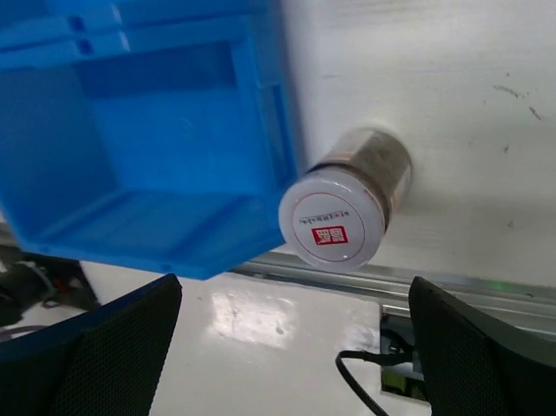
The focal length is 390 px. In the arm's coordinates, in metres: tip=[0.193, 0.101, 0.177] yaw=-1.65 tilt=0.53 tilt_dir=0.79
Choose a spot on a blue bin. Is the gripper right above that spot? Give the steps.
Blue bin: pixel (147, 135)
Going straight down, the gripper lands at: (353, 208)
Error right in the picture ≈ -0.233 m
Error up in the picture ≈ -0.012 m, ignoring height (the point only appears above the landing spot because of the viewpoint)
Picture right, in the arm's axes = (cos(yaw), sin(yaw)) = (cos(-1.65), sin(-1.65)) = (-0.079, -0.997)
Picture up, in the arm's axes = (-sin(yaw), cos(yaw)) = (0.997, -0.079)
Move = error right · picture right + error up · picture up = -0.233 · (-0.079, -0.997) + (-0.012) · (0.997, -0.079) = (0.006, 0.233) m
Goal = tip + move = (0.193, 0.101) + (0.006, 0.233) = (0.199, 0.334) m
Length of the move = √(0.006² + 0.233²) = 0.233 m
Lined up (within 0.02 m)? 0.233 ≥ 0.02, so no
